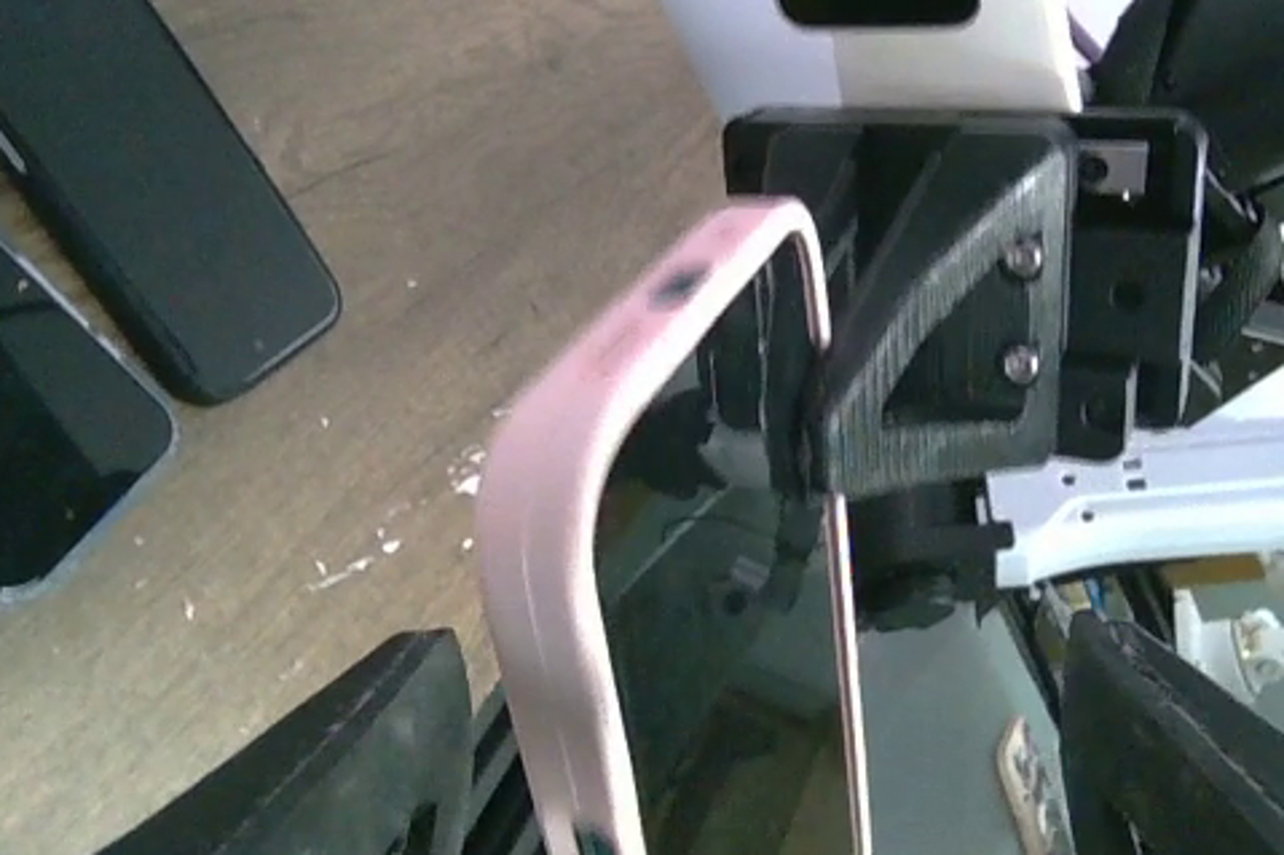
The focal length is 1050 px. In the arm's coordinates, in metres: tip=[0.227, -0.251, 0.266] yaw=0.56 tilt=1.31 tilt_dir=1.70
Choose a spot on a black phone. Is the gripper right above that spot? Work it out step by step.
Black phone: at (30, 435)
Spot straight below the gripper: (635, 712)
Offset right in the image: about 0.016 m (as if seen from straight overhead; perspective puts the point's pixel left of the landing spot)
Offset up in the image: about 0.112 m
Image right, in the arm's axes = (cos(yaw), sin(yaw)) = (cos(0.56), sin(0.56)) = (0.847, 0.531)
Image up, in the arm's axes = (-sin(yaw), cos(yaw)) = (-0.531, 0.847)
Move = offset right * image right + offset up * image up = 0.016 * (0.847, 0.531) + 0.112 * (-0.531, 0.847) = (-0.046, 0.103) m
Target = tip + move = (0.227, -0.251) + (-0.046, 0.103) = (0.181, -0.148) m
Length of the move = sqrt((-0.046)^2 + 0.103^2) = 0.113 m
Lined up (within 0.02 m)? 0.113 >= 0.02, so no
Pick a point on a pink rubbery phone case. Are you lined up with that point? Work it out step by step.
Pink rubbery phone case: at (572, 416)
Spot straight below the gripper: (635, 712)
Offset right in the image: about -0.021 m
Offset up in the image: about 0.020 m
Image right, in the arm's axes = (cos(yaw), sin(yaw)) = (cos(0.56), sin(0.56)) = (0.847, 0.531)
Image up, in the arm's axes = (-sin(yaw), cos(yaw)) = (-0.531, 0.847)
Move = offset right * image right + offset up * image up = -0.021 * (0.847, 0.531) + 0.020 * (-0.531, 0.847) = (-0.028, 0.006) m
Target = tip + move = (0.227, -0.251) + (-0.028, 0.006) = (0.199, -0.245) m
Length of the move = sqrt((-0.028)^2 + 0.006^2) = 0.029 m
Lined up (within 0.02 m)? 0.029 >= 0.02, so no
